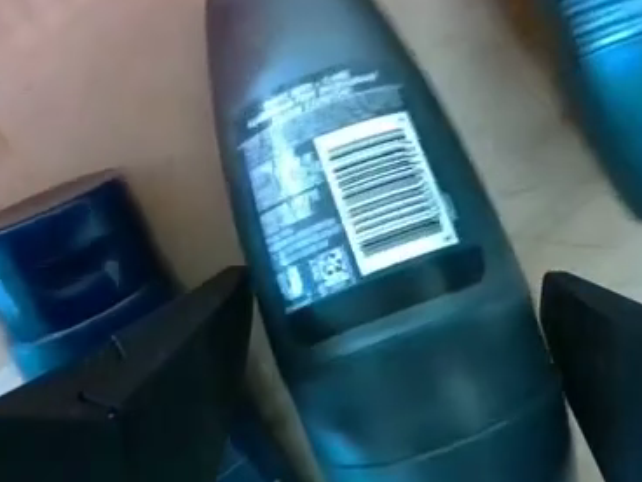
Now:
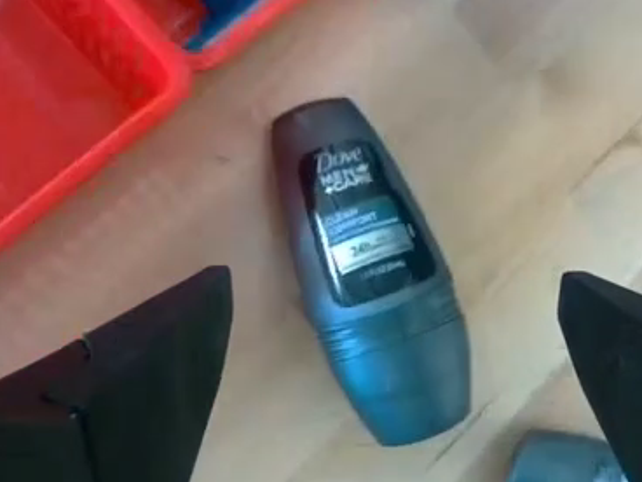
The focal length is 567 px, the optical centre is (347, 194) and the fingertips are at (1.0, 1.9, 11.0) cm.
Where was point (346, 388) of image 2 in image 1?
[587, 115]
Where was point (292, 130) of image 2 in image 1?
out of view
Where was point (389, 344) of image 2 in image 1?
out of view
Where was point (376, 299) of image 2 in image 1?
out of view
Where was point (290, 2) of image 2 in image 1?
out of view
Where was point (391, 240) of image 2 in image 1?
out of view
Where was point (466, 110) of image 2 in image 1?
out of view
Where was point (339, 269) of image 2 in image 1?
out of view
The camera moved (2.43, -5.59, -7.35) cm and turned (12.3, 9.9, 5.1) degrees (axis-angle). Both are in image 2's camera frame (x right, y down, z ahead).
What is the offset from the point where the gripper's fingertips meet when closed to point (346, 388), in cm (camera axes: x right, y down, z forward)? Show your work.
Match in image 1: (587, 115)
Lens distortion: small
Without the rotation = (587, 115) rotated by (-12.3, -9.9, -5.1) degrees = (474, 223)
Shift in y = 223 - 388 = -165 px
Pixels from centre = 223 - 194 = 29 px
Depth = (focal length × move down - pixels from centre × move ahead) / shift = (567 × (-5.59) - 29 × (-7.35)) / (-165) = (-3169.53 - (-213.15)) / (-165) = -2956.38 / (-165) = 17.9 cm
Right of the camera = (x - centre x) × depth / focal length = (346 - 347) × 17.9 / 567 = 0.0 cm
Down from the camera = (y - centre y) × depth / focal length = (388 - 194) × 17.9 / 567 = 6.1 cm
From the fingertips = (right, down, depth) - fingertips = (0.0, 6.1, 17.9) - (1.0, 1.9, 11.0) = (-1.0, 4.2, 6.9) cm
If I closed now, would that point be between the fingertips? no
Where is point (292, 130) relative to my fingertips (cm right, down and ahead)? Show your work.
Match in image 1: out of view, so can't triangulate
Depth ≈ 18.7 cm
Right of the camera = (x - centre x) × depth / focal length = (292 - 347) × 18.7 / 567 = -1.8 cm
Down from the camera = (y - centre y) × depth / focal length = (130 - 194) × 18.7 / 567 = -2.1 cm
From the fingertips = (right, down, depth) - fingertips = (-1.8, -2.1, 18.7) - (1.0, 1.9, 11.0) = (-2.8, -4.0, 7.7) cm
If I closed now, would that point be between the fingertips? no
